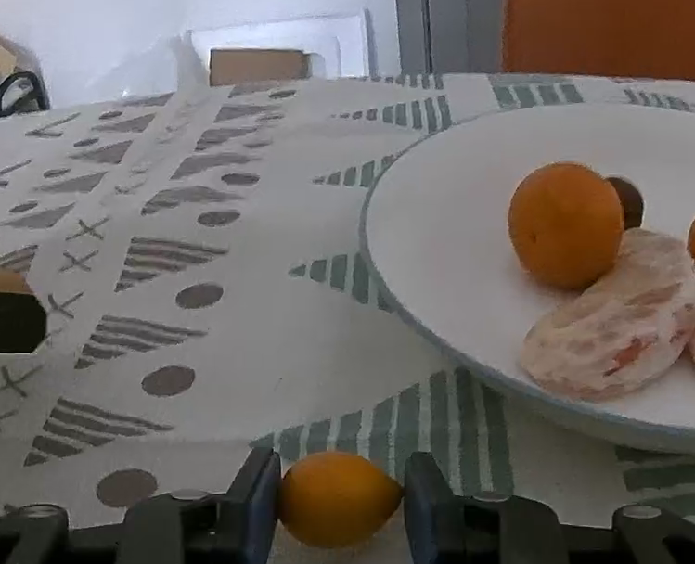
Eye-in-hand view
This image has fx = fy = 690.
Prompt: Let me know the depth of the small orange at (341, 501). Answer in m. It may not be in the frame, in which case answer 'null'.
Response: 0.128 metres

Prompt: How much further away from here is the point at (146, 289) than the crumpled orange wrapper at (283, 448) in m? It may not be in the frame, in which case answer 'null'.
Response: null

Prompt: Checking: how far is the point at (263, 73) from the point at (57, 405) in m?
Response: 1.569 metres

